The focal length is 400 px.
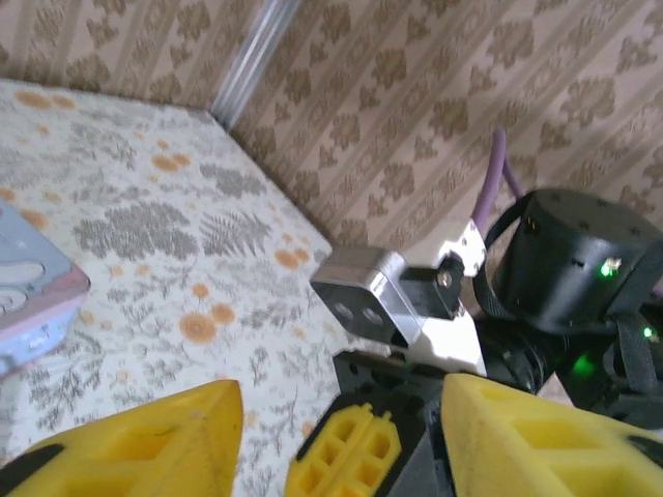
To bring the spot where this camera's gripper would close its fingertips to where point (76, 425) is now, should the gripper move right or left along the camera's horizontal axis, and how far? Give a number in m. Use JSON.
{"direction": "left", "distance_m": 0.200}

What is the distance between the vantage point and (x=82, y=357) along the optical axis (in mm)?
343

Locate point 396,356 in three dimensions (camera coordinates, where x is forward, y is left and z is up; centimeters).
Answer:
(20.9, -3.2, -5.6)

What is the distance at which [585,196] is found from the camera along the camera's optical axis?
0.717 feet

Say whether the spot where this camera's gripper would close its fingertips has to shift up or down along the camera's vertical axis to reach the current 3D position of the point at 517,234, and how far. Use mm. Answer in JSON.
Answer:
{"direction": "up", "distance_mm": 42}

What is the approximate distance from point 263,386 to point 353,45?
60.0 cm

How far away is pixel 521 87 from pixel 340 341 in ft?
1.514

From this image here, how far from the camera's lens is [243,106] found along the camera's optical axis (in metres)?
0.868

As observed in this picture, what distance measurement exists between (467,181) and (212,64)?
53.7 cm

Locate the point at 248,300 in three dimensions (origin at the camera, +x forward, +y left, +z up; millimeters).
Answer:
(514, 111, -66)

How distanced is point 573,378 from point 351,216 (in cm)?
56.4

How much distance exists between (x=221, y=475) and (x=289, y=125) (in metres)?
0.798

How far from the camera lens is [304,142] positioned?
31.74 inches

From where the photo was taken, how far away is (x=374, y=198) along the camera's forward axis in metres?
0.747

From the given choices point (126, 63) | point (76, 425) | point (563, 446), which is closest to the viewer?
point (563, 446)

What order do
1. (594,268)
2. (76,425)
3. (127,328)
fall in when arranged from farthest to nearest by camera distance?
(127,328) > (76,425) > (594,268)

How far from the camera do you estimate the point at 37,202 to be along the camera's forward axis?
431mm

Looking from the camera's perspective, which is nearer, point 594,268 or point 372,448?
point 372,448

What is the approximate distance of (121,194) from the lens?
1.693 feet

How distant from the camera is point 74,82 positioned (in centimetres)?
62.6

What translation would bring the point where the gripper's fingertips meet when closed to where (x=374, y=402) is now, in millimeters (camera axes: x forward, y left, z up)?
(87, -16, -34)

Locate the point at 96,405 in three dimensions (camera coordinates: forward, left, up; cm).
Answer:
(32.3, 19.3, -12.6)

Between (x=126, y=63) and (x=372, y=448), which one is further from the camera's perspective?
(x=126, y=63)

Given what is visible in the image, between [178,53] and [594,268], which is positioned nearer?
[594,268]

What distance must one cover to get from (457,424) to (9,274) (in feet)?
1.055

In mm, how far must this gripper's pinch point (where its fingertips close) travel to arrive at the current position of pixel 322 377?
418

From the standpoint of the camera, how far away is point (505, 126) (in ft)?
2.030
